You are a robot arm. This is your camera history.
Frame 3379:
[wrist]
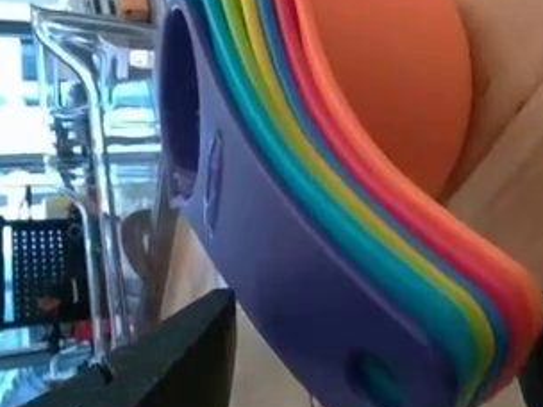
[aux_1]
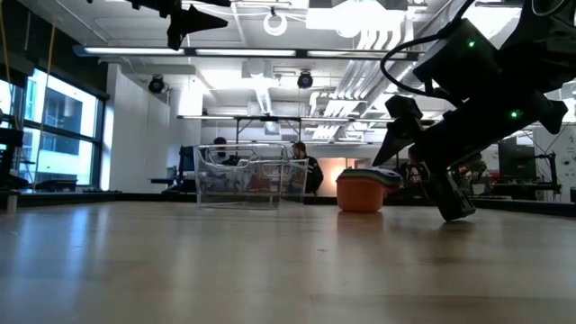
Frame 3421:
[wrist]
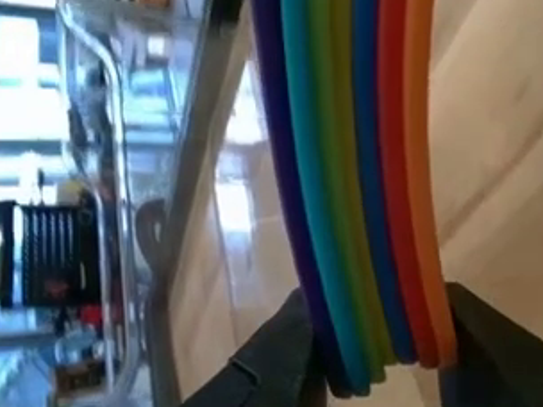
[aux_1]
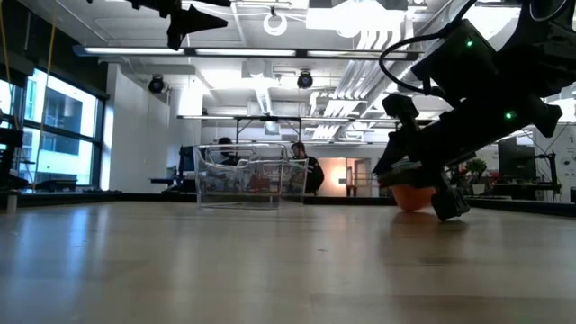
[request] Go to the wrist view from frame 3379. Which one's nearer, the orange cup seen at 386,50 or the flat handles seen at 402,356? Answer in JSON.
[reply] {"value": "flat handles"}
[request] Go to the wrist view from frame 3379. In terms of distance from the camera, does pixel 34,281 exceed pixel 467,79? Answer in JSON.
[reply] {"value": true}
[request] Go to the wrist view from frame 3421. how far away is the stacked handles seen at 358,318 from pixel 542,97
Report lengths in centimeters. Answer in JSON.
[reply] {"value_cm": 7.7}
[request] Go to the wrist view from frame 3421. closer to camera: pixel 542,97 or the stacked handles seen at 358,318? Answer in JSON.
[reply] {"value": "stacked handles seen at 358,318"}
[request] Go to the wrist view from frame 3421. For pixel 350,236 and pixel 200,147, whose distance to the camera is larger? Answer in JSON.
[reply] {"value": "pixel 200,147"}
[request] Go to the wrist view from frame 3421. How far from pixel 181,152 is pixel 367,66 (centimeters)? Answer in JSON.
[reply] {"value_cm": 39.7}
